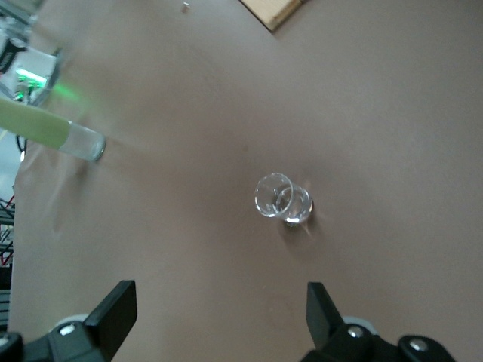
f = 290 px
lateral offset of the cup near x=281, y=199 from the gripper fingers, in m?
right by 0.061

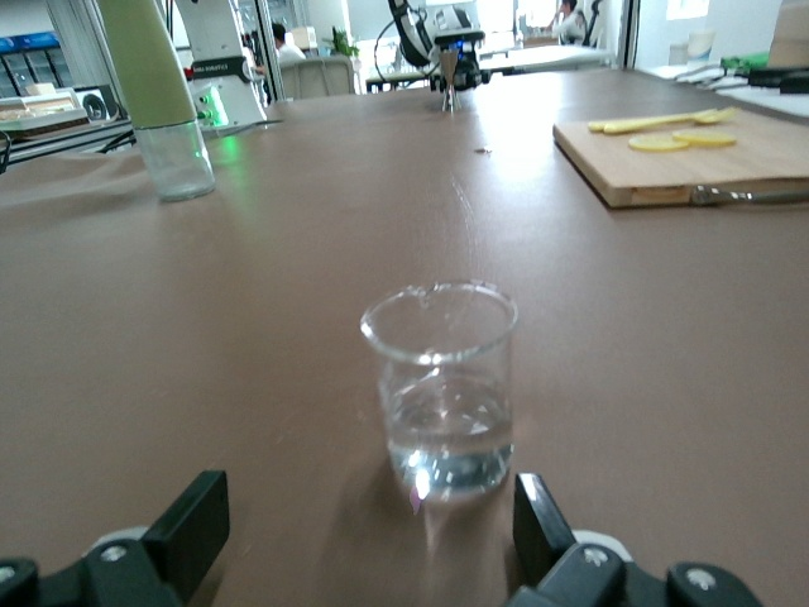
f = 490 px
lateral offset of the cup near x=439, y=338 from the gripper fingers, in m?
right by 0.028

